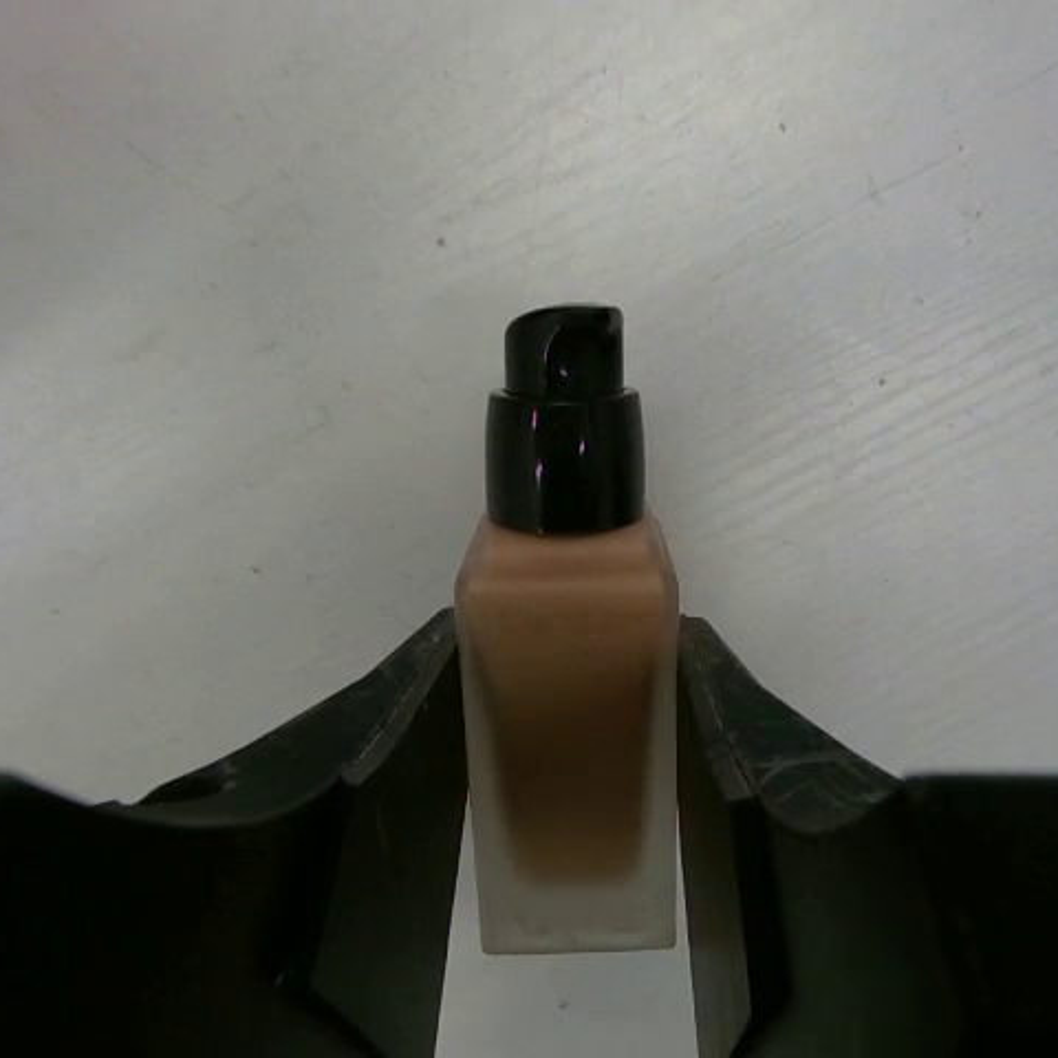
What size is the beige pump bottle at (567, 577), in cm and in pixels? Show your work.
Actual size ≈ 10.2 cm
Opposite edges: (567, 307), (567, 951)
Size in pixels = 951 - 307 = 644 px
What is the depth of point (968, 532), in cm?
17.5
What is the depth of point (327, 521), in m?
0.176
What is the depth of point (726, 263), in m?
0.162
